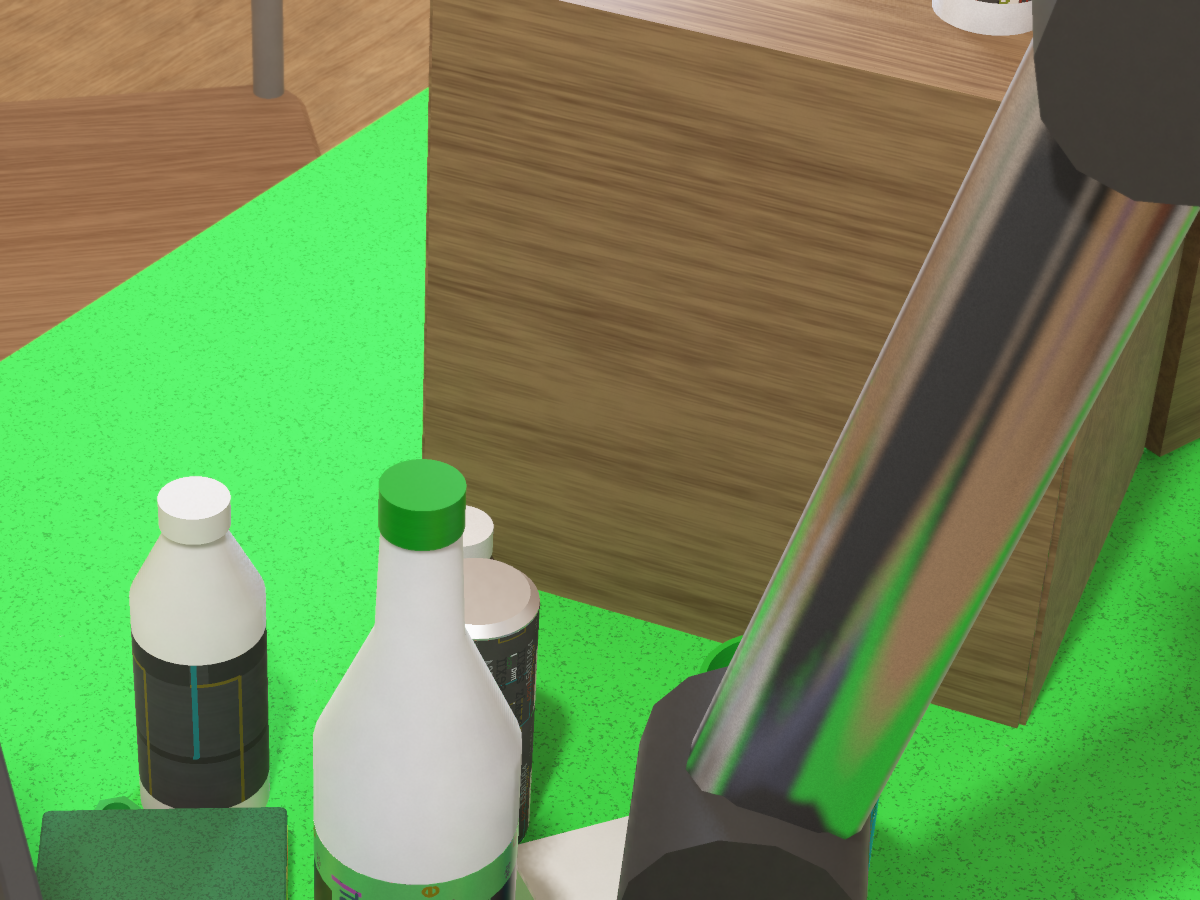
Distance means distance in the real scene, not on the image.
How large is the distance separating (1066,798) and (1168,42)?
1.936ft

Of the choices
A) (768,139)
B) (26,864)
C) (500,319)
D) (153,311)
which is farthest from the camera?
(153,311)

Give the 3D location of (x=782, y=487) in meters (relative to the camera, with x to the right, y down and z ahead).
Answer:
(0.084, 0.017, 1.345)

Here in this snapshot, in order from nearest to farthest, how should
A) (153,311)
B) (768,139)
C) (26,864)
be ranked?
(26,864) < (768,139) < (153,311)

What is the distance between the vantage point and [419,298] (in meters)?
1.644

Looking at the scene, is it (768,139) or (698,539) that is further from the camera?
(698,539)

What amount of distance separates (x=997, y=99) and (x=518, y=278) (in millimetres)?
253

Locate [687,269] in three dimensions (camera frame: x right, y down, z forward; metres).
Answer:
(0.039, -0.080, 1.300)

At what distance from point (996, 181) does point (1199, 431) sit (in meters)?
0.718

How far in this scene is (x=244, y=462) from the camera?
1510 millimetres

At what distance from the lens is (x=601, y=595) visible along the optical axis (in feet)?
4.667

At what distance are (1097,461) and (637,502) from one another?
217mm

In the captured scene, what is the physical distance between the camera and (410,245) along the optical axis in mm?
1690

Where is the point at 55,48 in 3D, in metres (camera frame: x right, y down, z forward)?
(-0.676, -0.498, 3.628)

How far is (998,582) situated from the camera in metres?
1.328

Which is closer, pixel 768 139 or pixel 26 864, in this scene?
pixel 26 864

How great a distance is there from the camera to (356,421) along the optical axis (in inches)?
60.80

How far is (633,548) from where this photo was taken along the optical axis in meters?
1.399

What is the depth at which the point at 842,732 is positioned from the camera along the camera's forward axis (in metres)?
0.987

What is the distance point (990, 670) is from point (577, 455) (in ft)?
0.714

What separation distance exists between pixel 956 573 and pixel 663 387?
1.346ft

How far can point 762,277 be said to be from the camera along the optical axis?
1287 millimetres
